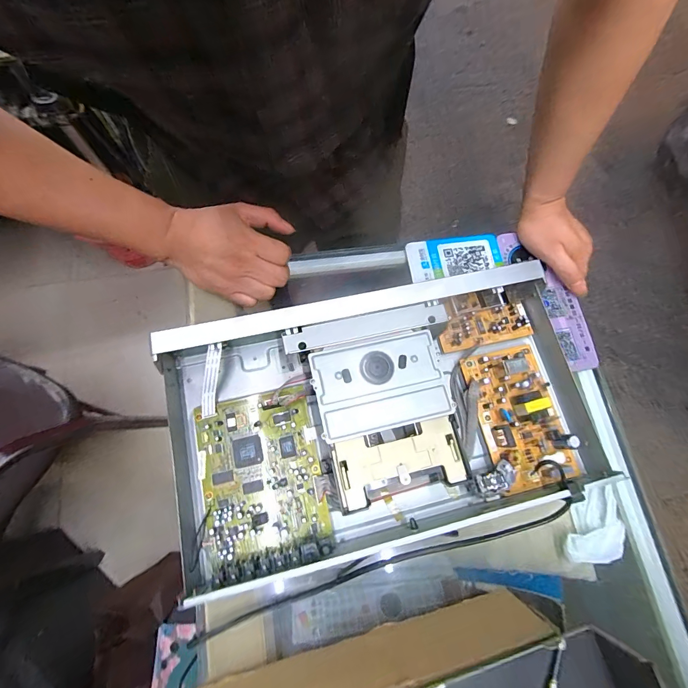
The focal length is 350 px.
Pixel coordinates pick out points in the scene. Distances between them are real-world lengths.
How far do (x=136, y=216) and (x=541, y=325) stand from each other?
47.2 cm

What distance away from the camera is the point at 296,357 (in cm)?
39.8

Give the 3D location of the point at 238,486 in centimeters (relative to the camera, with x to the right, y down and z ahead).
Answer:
(-10.7, 14.5, 35.4)

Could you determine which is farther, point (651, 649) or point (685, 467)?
point (685, 467)

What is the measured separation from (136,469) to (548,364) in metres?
1.633

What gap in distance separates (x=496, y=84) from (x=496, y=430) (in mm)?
2259

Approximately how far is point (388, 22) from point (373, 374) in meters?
0.279

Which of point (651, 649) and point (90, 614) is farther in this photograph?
point (90, 614)

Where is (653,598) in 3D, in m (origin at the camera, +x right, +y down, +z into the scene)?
(0.342, 0.281, 0.382)

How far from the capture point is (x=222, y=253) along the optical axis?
1.241 ft

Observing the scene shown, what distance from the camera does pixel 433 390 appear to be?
35.1cm

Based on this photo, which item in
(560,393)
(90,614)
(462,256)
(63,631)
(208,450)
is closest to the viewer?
(208,450)

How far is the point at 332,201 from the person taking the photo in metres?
0.560

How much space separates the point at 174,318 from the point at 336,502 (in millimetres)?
1397

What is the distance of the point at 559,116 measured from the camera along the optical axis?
38.2 cm

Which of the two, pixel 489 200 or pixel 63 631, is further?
pixel 489 200

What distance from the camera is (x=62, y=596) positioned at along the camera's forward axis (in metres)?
1.014

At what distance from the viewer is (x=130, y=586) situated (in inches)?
45.27

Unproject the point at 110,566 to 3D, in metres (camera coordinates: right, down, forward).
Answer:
(-0.798, 0.759, 1.185)

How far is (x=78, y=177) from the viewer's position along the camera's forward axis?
1.123 ft

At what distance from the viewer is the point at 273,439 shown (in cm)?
36.9

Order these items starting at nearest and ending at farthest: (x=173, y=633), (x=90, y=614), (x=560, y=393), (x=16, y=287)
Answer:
(x=560, y=393) < (x=173, y=633) < (x=90, y=614) < (x=16, y=287)

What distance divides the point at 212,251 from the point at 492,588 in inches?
21.81
